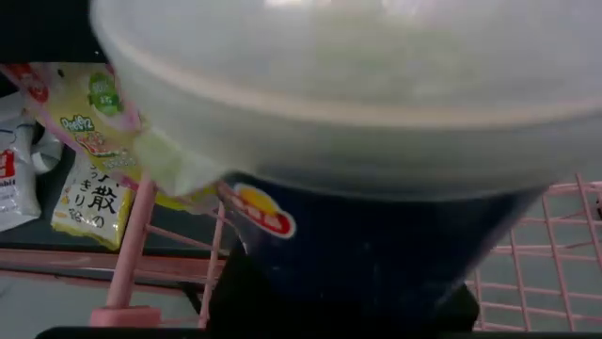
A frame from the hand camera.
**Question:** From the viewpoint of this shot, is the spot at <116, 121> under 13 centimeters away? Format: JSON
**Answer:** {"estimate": false}

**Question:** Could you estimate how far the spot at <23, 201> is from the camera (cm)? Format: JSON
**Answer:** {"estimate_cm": 46.3}

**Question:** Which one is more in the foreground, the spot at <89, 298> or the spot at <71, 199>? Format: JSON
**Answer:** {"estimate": "spot at <71, 199>"}

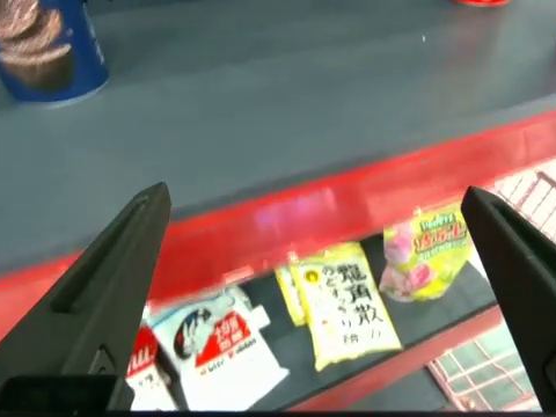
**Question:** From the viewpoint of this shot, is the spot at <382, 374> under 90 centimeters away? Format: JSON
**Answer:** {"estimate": true}

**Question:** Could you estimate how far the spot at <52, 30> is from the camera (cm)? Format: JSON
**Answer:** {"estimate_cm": 23.0}

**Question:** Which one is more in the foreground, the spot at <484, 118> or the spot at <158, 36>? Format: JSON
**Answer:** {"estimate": "spot at <484, 118>"}

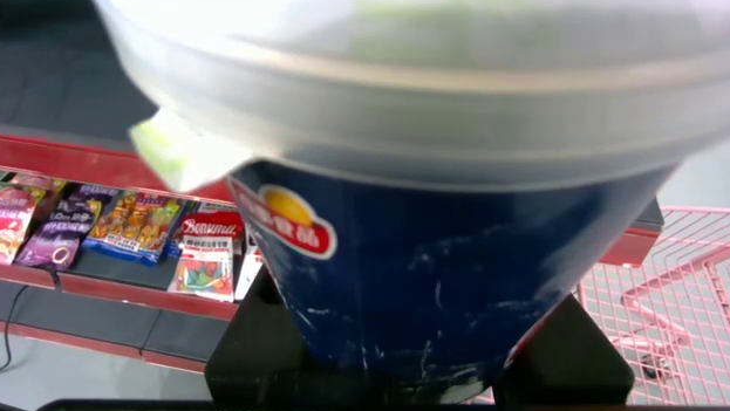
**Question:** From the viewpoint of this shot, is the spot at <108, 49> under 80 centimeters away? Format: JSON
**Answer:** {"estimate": true}

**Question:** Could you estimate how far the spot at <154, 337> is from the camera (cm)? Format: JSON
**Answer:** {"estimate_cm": 107.8}

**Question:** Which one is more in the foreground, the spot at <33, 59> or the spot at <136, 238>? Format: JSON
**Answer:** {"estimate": "spot at <33, 59>"}

